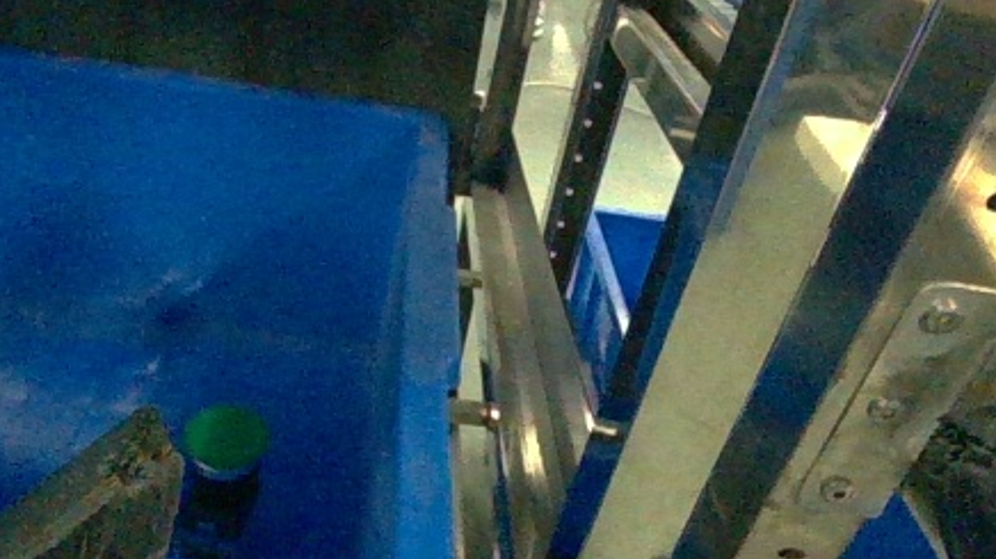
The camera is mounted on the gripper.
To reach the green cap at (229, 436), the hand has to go left.
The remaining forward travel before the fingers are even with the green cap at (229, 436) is 23.1 cm.
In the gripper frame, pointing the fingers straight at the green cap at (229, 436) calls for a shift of 12.1 cm left and 21.8 cm down.
